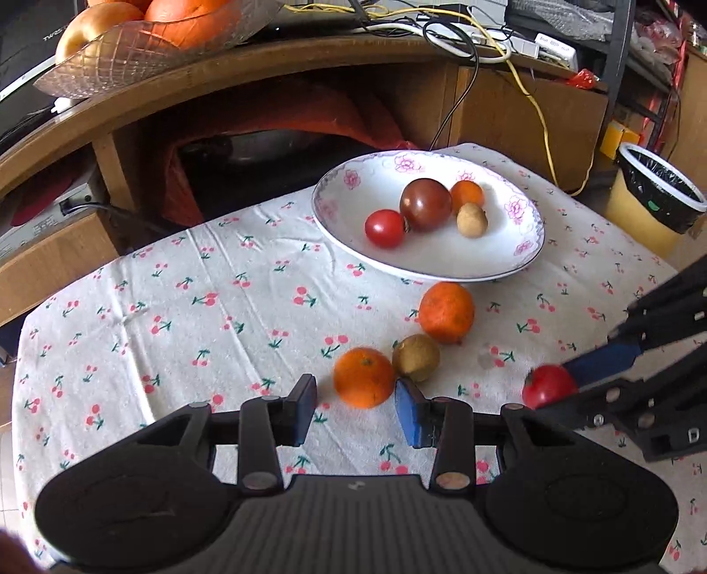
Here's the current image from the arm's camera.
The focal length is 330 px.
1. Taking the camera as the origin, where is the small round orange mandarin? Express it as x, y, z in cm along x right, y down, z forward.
[0.5, 3.4, 15.1]
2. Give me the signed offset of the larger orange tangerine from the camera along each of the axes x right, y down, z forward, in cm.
[5.0, 0.5, 17.3]
